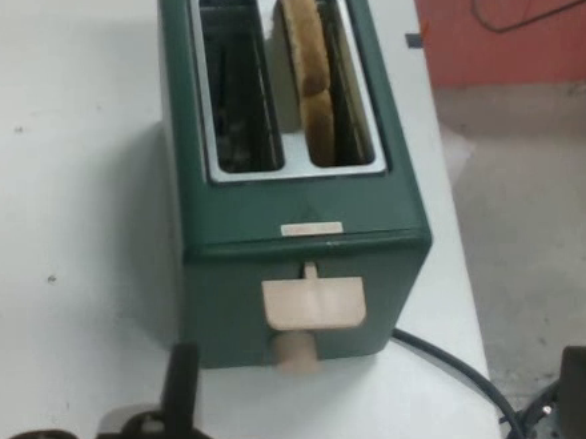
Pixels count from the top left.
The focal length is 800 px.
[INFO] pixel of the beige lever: x=314, y=301
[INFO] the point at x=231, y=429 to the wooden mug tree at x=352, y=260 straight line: Not in this picture
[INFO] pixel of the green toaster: x=293, y=236
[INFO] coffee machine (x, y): Not in this picture
